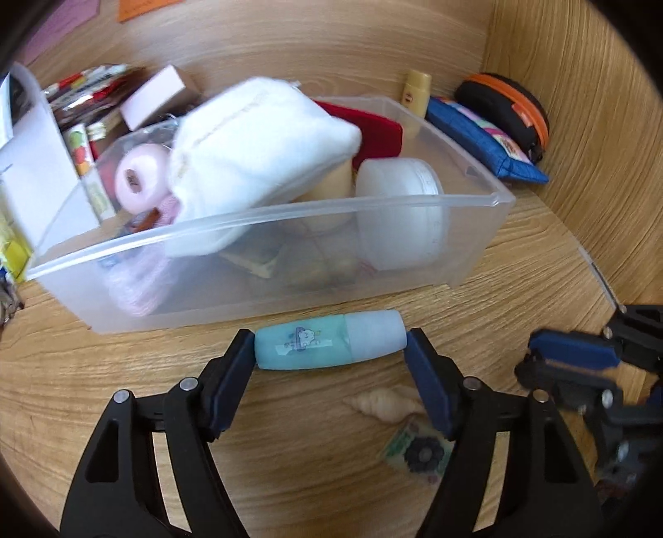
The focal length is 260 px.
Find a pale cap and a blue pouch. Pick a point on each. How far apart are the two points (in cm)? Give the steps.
Pale cap: pixel (377, 335), depth ≈ 11.4 cm
Blue pouch: pixel (485, 141), depth ≈ 22.0 cm
Offset in the image plane ≈ 22.8 cm
Depth offset = 22.0 − 11.4 = 10.6 cm
Distance = √(offset in the image plane² + depth offset²) = √(22.8² + 10.6²) = 25.1 cm
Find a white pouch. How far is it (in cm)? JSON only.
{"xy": [257, 153], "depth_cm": 9.3}
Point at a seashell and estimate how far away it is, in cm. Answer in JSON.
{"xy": [385, 408], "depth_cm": 10.3}
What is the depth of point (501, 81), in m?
0.213
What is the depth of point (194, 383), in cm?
7.2
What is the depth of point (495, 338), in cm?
13.7
